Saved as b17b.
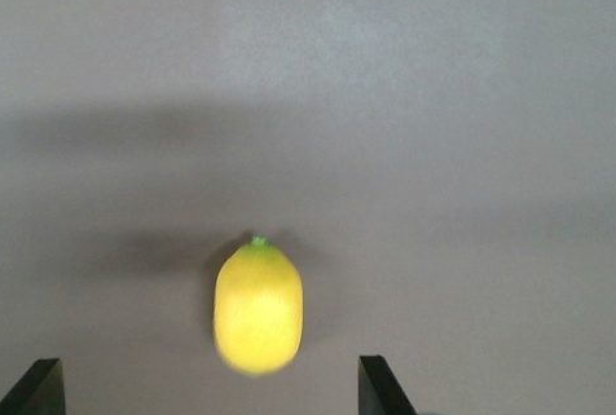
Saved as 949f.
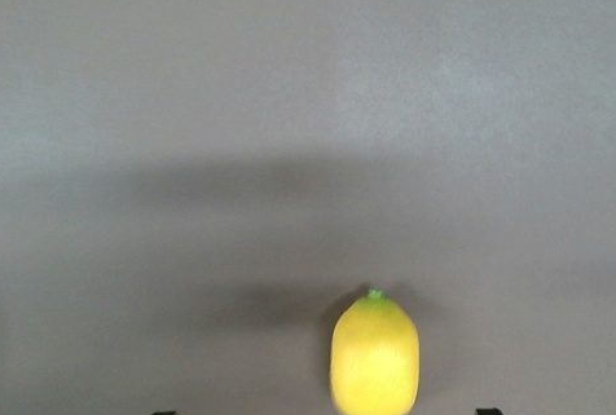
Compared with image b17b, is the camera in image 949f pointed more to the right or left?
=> Left.
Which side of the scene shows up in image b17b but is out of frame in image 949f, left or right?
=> Right.
